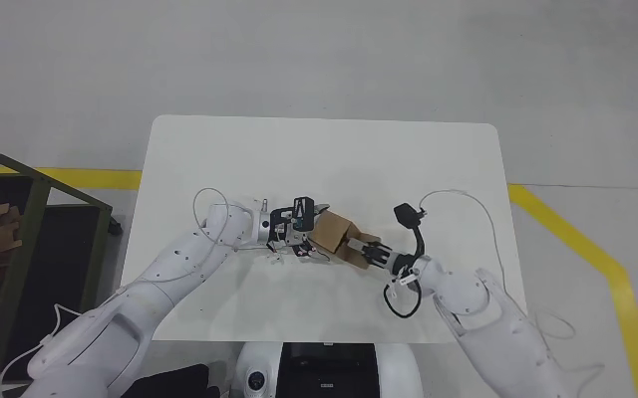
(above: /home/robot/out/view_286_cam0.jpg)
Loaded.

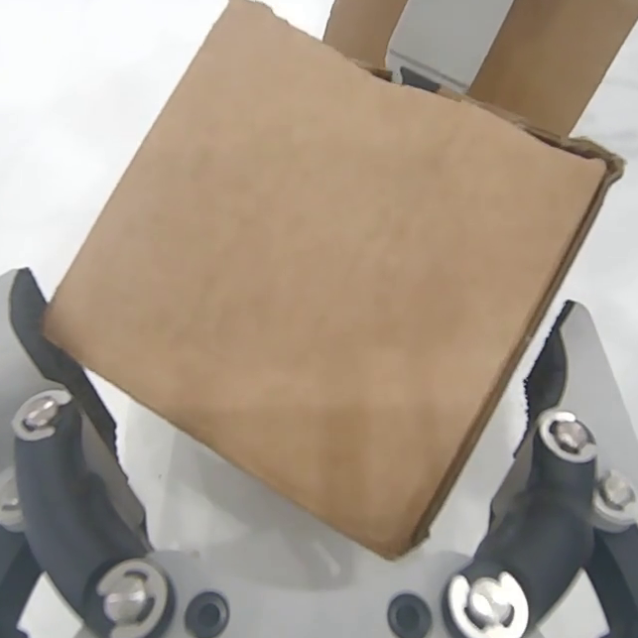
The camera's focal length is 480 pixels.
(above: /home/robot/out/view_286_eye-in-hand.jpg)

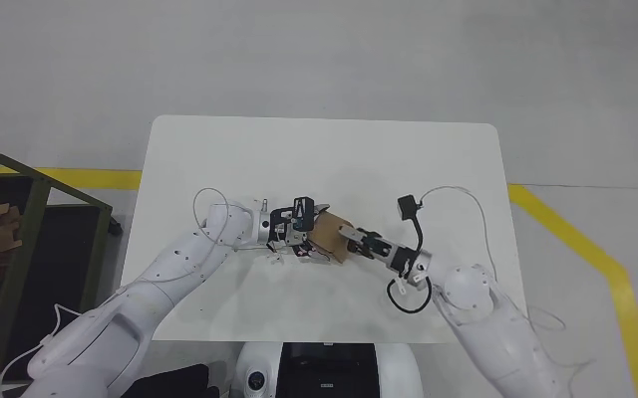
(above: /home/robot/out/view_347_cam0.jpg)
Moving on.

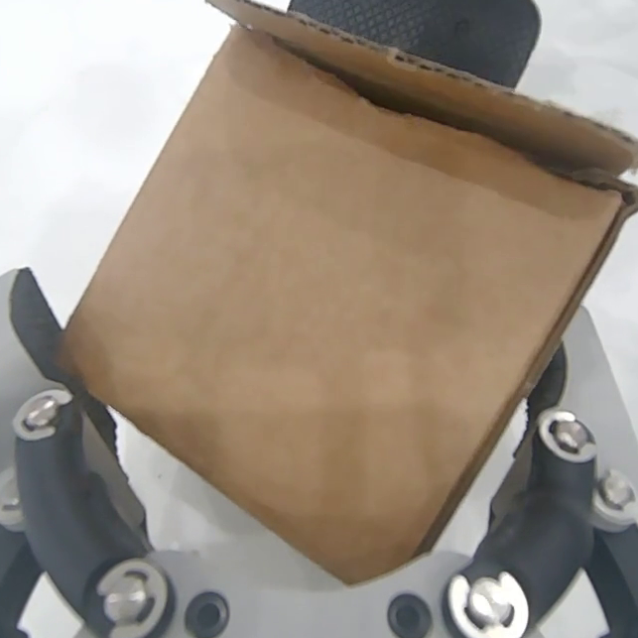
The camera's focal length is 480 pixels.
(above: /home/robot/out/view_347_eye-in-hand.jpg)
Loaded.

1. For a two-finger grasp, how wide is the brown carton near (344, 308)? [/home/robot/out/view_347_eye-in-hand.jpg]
8.4 cm
